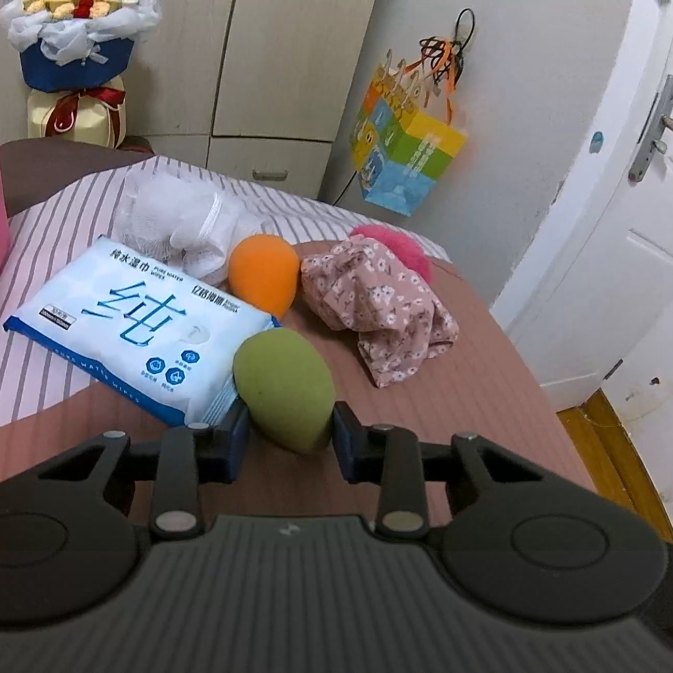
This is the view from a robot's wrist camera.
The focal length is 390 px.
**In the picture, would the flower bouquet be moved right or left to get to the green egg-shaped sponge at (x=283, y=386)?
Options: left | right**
right

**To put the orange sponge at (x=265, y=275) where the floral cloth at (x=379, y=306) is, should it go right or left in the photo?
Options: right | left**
right

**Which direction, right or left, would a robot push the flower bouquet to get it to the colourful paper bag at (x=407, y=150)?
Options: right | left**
right

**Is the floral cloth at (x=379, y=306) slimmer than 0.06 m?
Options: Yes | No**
Yes

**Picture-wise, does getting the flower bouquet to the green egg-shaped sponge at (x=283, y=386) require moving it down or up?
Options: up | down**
down

